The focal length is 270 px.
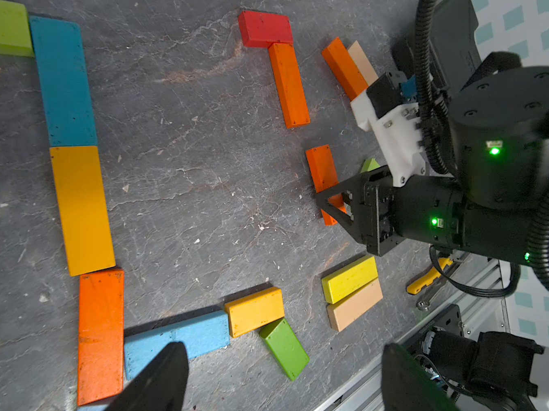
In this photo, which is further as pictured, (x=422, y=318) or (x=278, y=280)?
(x=422, y=318)

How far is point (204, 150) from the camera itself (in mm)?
274

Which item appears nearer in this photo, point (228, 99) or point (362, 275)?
point (228, 99)

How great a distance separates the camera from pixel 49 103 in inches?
8.00

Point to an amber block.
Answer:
(253, 311)

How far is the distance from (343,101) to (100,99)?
0.951 ft

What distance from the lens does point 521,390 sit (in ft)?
1.035

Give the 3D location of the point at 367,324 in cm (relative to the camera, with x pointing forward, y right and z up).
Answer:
(38.0, 13.1, -15.6)

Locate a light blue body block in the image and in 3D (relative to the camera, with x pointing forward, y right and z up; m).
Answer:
(200, 333), at (0.248, -0.066, -0.108)

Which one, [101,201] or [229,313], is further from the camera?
[229,313]

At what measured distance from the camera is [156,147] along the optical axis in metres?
0.252

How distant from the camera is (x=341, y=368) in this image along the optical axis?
0.349 metres

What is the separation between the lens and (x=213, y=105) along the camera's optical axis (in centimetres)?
28.2

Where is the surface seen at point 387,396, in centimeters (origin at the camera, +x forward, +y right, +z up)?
(9.0, 3.8, -6.0)

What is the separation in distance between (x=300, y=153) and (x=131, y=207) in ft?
0.632

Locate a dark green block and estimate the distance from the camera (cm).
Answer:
(285, 348), 29.1 cm

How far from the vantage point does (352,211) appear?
0.871ft

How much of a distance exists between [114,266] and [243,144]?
16.2cm

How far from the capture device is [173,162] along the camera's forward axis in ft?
0.850

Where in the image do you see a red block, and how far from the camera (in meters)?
(265,29), 0.304 meters

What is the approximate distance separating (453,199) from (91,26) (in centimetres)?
32.1
